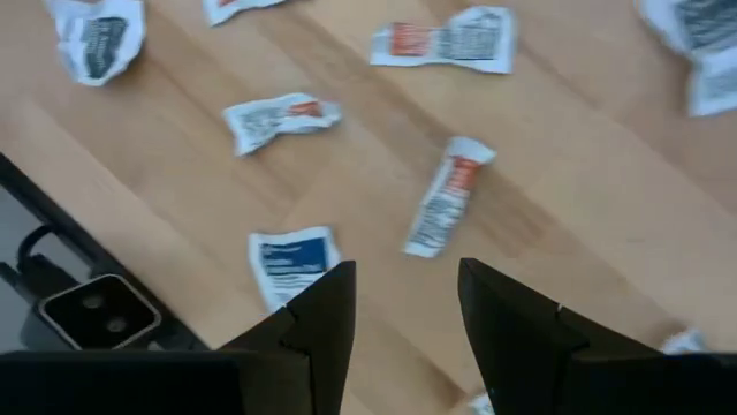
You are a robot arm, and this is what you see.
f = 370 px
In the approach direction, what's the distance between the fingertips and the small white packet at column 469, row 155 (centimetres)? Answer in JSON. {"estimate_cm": 7.1}
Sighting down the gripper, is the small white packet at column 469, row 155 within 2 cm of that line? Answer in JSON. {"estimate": false}
